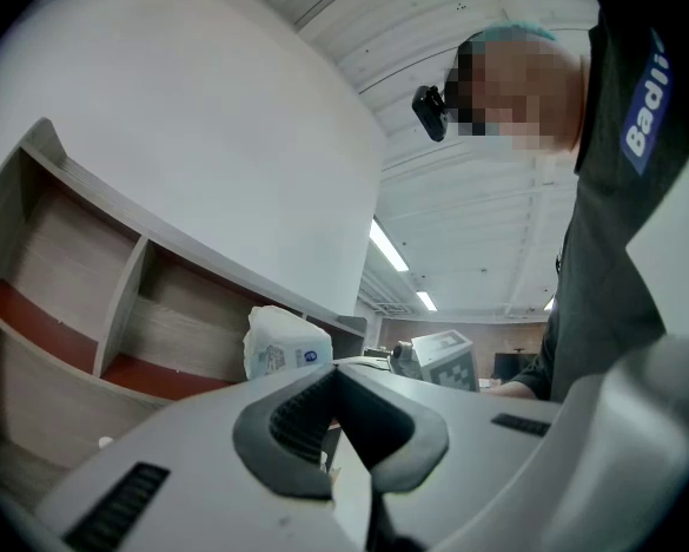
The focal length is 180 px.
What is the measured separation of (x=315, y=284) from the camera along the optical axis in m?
0.567

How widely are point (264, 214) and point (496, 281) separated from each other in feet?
13.545

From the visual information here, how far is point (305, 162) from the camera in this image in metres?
0.568

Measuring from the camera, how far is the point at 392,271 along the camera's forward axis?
364.7cm

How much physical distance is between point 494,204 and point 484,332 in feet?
13.334

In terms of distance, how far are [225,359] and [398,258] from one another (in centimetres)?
231.1

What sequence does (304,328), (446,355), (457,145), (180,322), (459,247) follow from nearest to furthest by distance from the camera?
(446,355) < (304,328) < (180,322) < (457,145) < (459,247)

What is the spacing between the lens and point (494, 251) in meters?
2.321

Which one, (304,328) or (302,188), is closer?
(304,328)

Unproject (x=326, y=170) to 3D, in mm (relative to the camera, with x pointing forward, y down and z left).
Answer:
(654, -425, 67)

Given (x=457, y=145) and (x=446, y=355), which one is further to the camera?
(x=457, y=145)

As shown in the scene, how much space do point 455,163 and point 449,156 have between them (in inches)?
3.93

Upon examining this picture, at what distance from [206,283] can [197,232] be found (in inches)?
4.46

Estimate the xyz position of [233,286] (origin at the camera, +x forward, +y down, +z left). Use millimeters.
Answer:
(290, 17, 202)

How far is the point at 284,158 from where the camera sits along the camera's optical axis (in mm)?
499

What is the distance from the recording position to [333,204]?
2.210ft

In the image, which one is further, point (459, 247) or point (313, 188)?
point (459, 247)

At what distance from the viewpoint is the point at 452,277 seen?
3315 mm

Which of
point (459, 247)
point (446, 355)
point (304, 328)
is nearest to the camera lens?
point (446, 355)

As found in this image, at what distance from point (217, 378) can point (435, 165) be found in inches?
84.11

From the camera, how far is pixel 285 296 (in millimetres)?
458

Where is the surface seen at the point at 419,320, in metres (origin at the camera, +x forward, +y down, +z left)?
(5.085, 1.325, -2.290)

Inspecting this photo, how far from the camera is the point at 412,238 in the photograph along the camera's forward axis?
8.582ft
